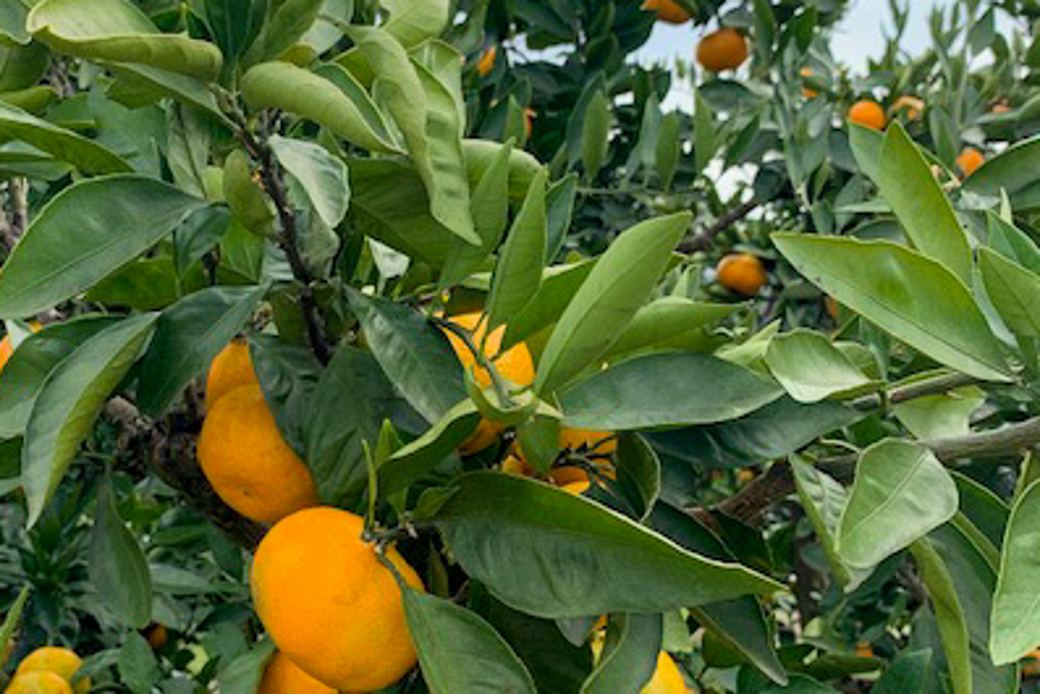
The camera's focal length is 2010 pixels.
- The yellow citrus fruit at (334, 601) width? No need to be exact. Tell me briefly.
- 65mm or so.
